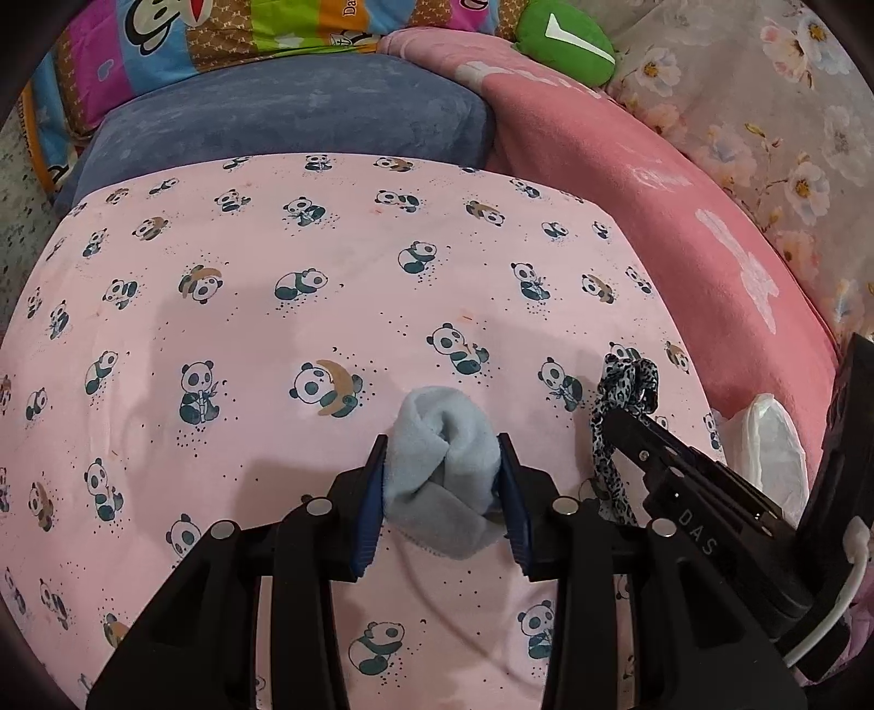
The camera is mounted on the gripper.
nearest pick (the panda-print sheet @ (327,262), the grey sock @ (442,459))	grey sock
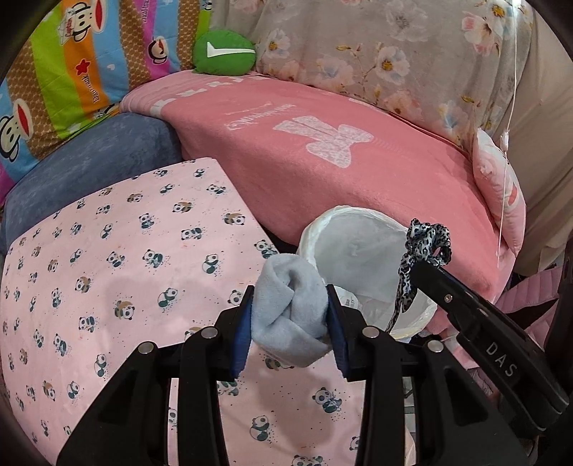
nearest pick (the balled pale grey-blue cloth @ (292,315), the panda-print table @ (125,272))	balled pale grey-blue cloth
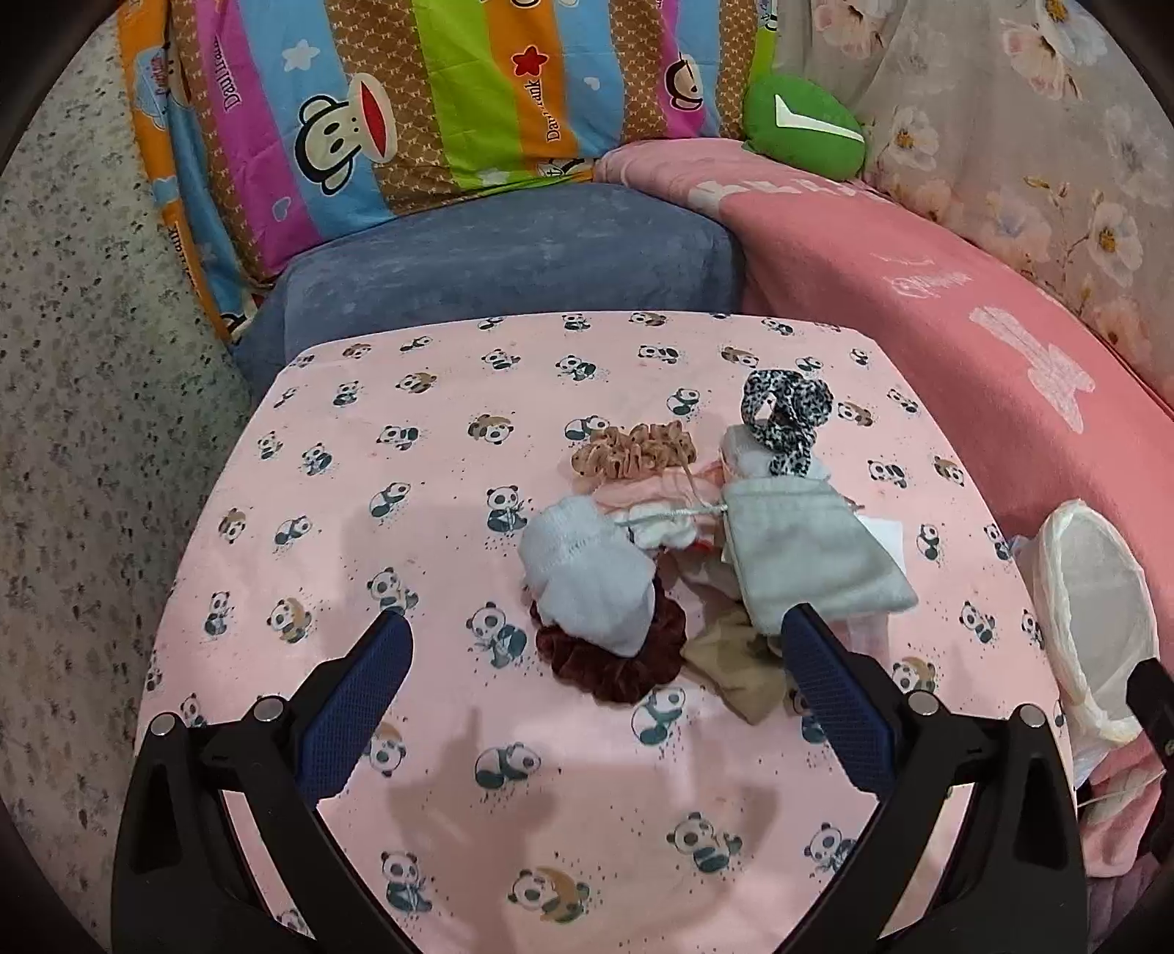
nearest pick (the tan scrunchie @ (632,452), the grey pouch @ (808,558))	grey pouch
